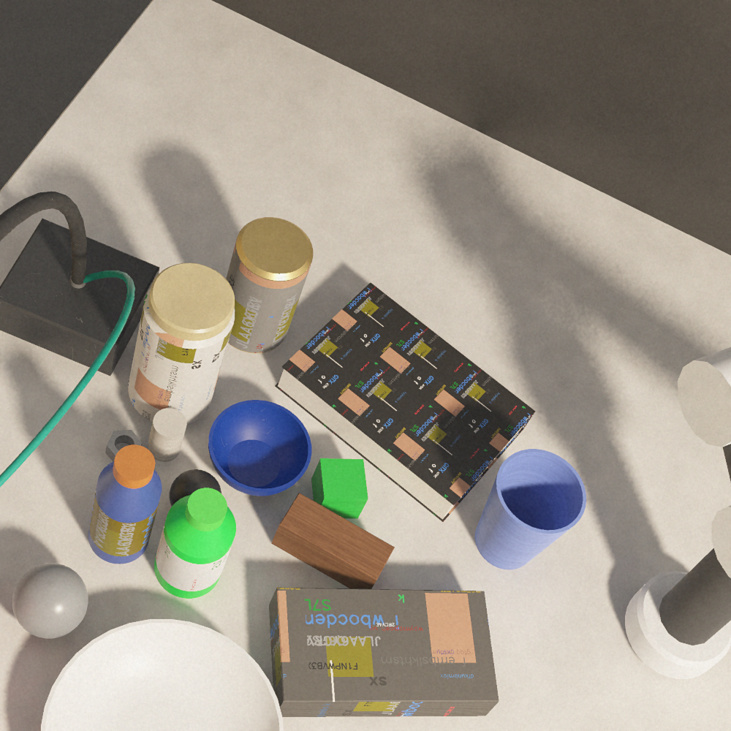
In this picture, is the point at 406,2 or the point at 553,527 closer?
the point at 553,527

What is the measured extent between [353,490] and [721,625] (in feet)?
1.04

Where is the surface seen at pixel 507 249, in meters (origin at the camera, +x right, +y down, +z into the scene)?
(0.141, -0.115, 1.439)

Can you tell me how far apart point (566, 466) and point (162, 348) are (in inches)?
13.58

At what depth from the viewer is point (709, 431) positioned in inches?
42.16

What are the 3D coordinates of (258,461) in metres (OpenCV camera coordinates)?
(-0.091, 0.082, 1.244)

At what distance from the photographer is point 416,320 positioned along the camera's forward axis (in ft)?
4.35

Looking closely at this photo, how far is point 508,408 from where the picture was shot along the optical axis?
4.255 feet

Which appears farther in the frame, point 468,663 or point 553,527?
point 553,527

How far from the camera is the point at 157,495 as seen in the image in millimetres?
1105

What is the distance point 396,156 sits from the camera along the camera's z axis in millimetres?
1470

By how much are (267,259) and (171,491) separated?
20.7 cm

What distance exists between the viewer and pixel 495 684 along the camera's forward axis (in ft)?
3.77

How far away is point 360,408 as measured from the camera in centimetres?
126.1

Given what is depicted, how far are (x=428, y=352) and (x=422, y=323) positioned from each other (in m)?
0.03

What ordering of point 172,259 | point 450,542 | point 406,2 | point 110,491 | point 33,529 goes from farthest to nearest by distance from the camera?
point 406,2 → point 172,259 → point 450,542 → point 33,529 → point 110,491

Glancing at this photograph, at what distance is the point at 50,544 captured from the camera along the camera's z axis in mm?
1164
